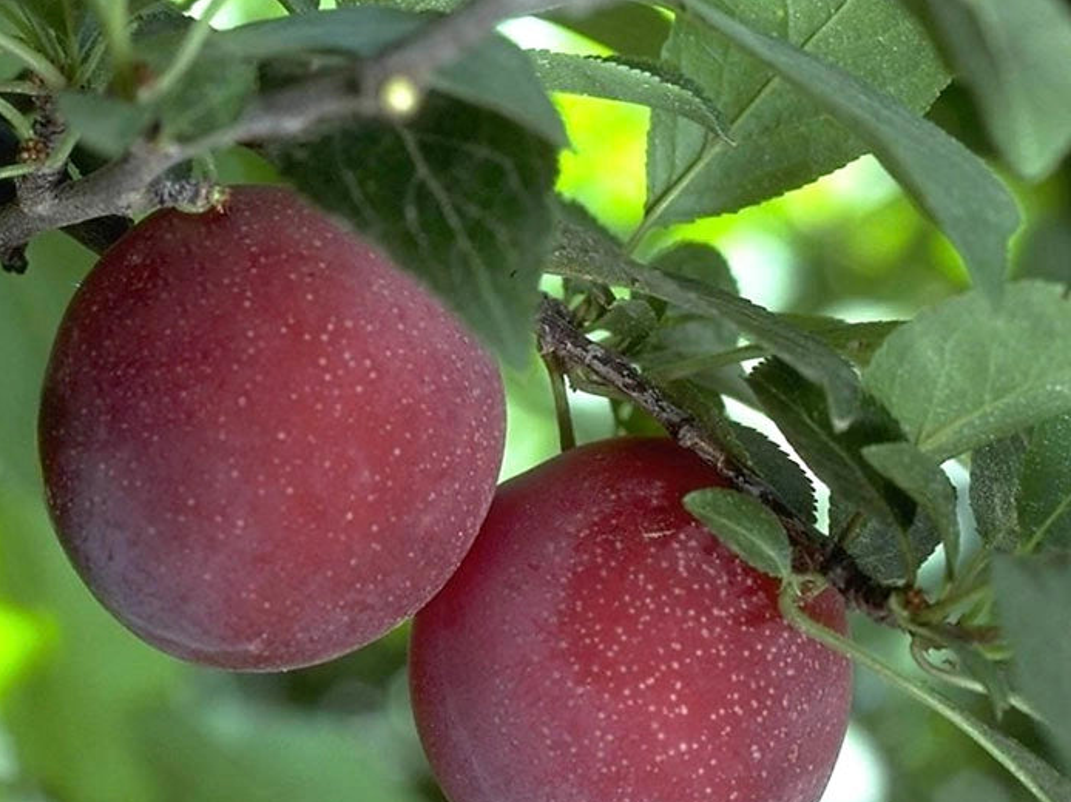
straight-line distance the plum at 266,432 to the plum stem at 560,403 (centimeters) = 6.5
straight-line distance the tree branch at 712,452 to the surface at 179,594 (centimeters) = 6.9
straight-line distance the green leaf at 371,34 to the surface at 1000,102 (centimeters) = 6.0
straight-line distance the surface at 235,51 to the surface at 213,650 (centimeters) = 8.2
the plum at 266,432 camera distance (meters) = 0.327
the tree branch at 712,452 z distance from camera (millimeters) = 360
